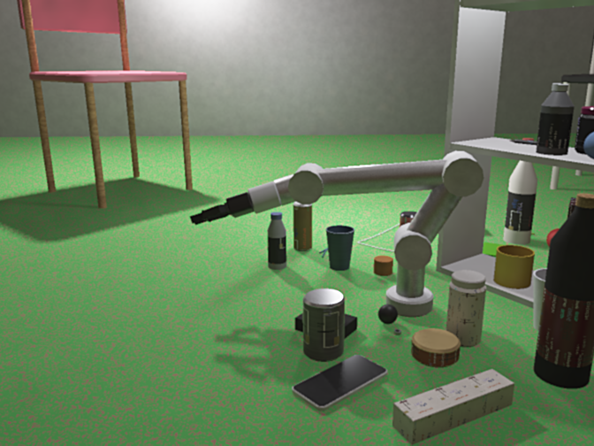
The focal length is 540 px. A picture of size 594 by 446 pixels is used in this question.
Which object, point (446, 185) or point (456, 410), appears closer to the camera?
point (456, 410)

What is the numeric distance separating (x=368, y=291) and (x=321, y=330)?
33.2 cm

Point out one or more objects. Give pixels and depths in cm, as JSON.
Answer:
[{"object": "cylinder", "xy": [383, 265], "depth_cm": 131.3}, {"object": "jar", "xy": [592, 124], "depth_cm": 105.6}, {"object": "phone", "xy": [338, 382], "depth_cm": 87.1}, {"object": "bottle", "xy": [555, 122], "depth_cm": 105.7}]

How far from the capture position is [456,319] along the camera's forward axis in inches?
38.32

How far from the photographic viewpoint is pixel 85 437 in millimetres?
772

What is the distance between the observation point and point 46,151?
7.076 feet

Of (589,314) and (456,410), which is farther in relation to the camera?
(589,314)

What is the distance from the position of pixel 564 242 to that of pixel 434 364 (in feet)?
0.97

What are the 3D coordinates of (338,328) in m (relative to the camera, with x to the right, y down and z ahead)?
(0.072, 0.183, 0.935)

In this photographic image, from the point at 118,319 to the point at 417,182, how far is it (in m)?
0.66

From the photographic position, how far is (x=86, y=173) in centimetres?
255.6

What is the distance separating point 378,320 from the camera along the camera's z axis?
3.591 ft

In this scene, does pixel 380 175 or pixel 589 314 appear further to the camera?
pixel 380 175

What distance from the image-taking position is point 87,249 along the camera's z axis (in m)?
1.53

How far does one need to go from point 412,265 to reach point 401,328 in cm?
12.7

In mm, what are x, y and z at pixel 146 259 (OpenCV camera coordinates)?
(-397, 97, 1453)

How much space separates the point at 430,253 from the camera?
1.07 m

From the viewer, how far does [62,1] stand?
2.11 meters
